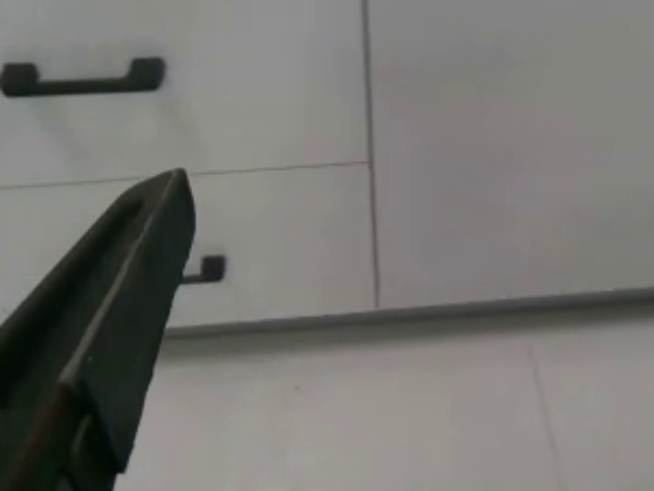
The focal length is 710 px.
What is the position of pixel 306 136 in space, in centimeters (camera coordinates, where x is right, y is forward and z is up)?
(-1.5, 52.2, 8.0)

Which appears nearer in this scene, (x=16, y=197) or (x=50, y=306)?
(x=50, y=306)

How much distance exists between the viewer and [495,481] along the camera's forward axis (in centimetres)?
71.9

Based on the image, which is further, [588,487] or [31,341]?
[588,487]

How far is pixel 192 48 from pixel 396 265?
0.29 metres

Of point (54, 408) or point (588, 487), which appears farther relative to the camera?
point (588, 487)

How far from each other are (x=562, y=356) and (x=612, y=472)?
140mm

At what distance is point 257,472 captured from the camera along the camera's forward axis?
73.7cm

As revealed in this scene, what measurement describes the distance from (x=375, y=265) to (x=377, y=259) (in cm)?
1.1

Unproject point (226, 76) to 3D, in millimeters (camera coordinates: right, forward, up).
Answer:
(-66, 476, 113)

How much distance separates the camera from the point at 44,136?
514 mm

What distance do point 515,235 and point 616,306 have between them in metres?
0.28

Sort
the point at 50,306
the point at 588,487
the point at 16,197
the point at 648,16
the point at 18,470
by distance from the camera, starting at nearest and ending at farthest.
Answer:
1. the point at 18,470
2. the point at 50,306
3. the point at 648,16
4. the point at 16,197
5. the point at 588,487

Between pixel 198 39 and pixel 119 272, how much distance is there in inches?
14.94

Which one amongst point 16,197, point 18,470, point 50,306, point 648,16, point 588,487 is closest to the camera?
point 18,470

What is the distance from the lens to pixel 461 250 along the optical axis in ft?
2.13

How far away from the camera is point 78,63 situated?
0.46 meters

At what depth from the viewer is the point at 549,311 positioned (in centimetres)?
83.4

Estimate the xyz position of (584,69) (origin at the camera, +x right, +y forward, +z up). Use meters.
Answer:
(0.185, 0.485, 0.126)

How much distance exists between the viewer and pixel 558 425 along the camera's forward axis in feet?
2.46

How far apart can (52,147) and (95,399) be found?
0.47m

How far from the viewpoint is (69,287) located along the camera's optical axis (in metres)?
0.10

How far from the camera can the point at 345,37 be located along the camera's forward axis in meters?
0.45
